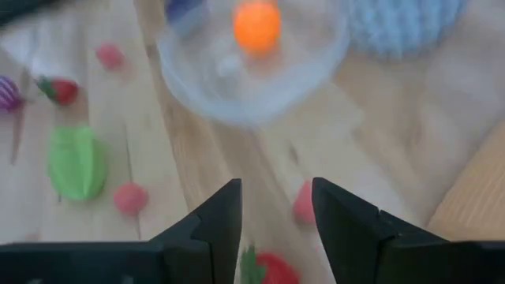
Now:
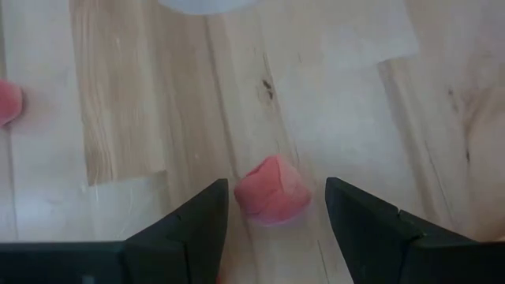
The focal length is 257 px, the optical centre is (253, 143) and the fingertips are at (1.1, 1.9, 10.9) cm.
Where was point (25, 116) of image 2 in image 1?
[148, 205]
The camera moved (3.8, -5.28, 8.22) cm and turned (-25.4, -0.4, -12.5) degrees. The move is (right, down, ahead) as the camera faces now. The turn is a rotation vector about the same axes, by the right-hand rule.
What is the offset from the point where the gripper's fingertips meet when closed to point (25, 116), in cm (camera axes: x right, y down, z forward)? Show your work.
Same point in image 1: (148, 205)
Lens distortion: small
Corrected for the turn = (148, 205) rotated by (25.4, 0.4, 12.5) degrees = (150, 65)
Parallax in x = 150 - 25 = 125 px
Pixels from centre = 150 - 253 = -103 px
Depth = (focal length * move right - pixels from centre * move ahead) / parallax = (257 * 3.8 - (-103) * 8.22) / 125 = (976.6 - (-846.66)) / 125 = 1823.26 / 125 = 14.6 cm
Right of the camera ~ -13.1 cm
Down from the camera ~ -1.6 cm
From the fingertips = (right, down, depth) - fingertips = (-13.1, -1.6, 14.6) - (1.1, 1.9, 10.9) = (-14.2, -3.5, 3.7) cm
Between the fingers? no
